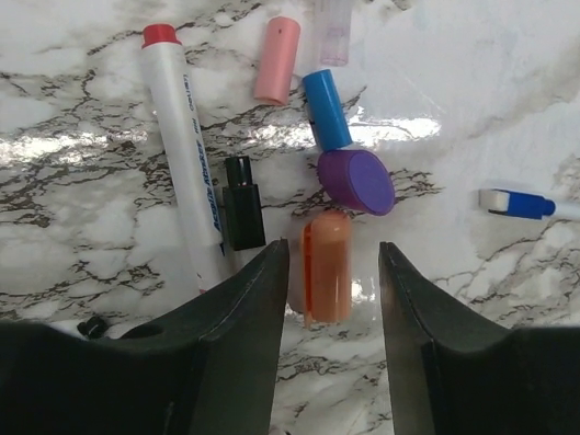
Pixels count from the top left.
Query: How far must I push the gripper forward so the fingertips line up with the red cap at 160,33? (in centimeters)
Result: Approx. 5.0 cm.
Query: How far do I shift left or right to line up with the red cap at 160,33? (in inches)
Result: Probably 2.2 in to the left.
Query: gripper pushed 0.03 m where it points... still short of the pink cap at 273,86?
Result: yes
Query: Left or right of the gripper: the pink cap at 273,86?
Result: Left, that's it.
